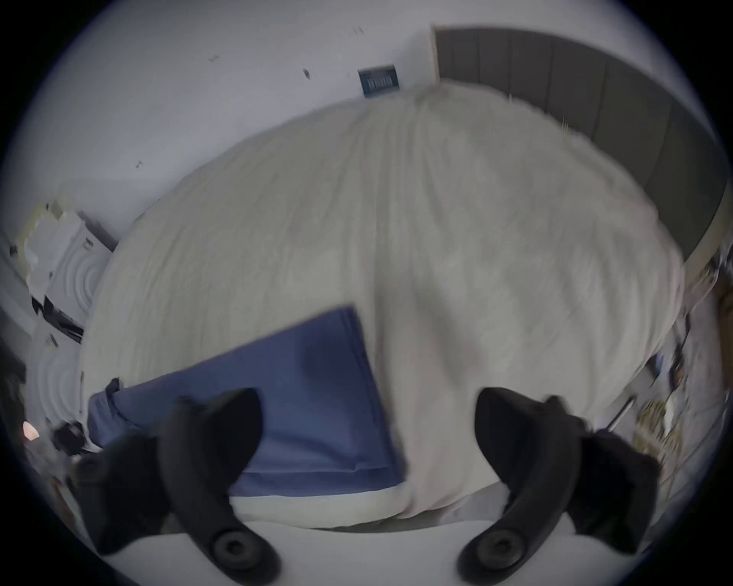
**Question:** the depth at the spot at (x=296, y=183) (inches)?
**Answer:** Roughly 13.0 in

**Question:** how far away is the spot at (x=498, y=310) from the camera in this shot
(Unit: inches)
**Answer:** Roughly 7.0 in

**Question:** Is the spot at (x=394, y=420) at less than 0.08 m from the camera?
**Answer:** No

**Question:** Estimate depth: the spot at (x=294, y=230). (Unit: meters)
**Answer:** Roughly 0.275 m

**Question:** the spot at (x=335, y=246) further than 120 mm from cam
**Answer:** Yes

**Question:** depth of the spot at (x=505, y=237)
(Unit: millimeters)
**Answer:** Roughly 208 mm

